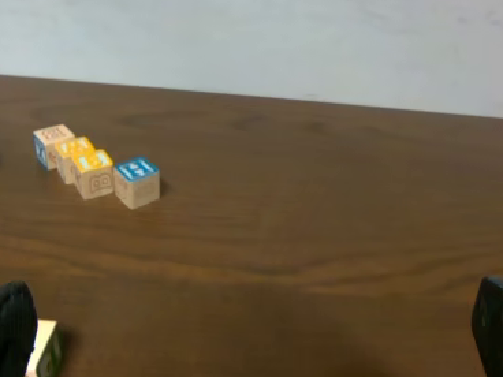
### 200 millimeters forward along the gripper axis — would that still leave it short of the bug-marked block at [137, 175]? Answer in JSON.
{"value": true}

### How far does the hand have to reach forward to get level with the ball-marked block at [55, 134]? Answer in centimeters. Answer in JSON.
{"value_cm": 32.0}

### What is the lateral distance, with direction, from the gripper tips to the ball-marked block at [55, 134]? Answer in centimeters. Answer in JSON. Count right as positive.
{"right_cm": -18.3}

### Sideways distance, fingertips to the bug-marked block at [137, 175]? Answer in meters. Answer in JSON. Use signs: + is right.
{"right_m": -0.093}

